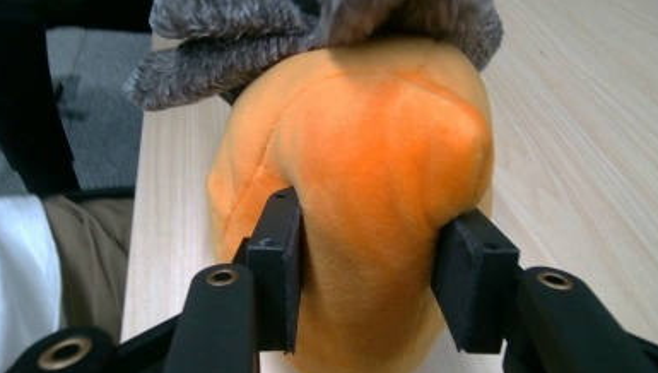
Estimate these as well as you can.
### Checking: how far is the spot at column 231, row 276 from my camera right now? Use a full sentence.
In camera coordinates, the spot at column 231, row 276 has a depth of 6.9 centimeters.

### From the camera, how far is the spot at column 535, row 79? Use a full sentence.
The camera is separated from the spot at column 535, row 79 by 31.7 centimeters.

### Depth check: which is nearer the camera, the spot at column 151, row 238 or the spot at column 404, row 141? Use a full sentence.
For the spot at column 151, row 238 versus the spot at column 404, row 141, closer to the camera is the spot at column 404, row 141.

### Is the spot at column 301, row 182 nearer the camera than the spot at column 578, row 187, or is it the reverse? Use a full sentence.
From the camera's viewpoint, the closer of the spot at column 301, row 182 and the spot at column 578, row 187 is the spot at column 301, row 182.

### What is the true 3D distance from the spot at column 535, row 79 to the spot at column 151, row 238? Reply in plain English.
Straight-line distance, the spot at column 535, row 79 to the spot at column 151, row 238: 32.0 centimeters.

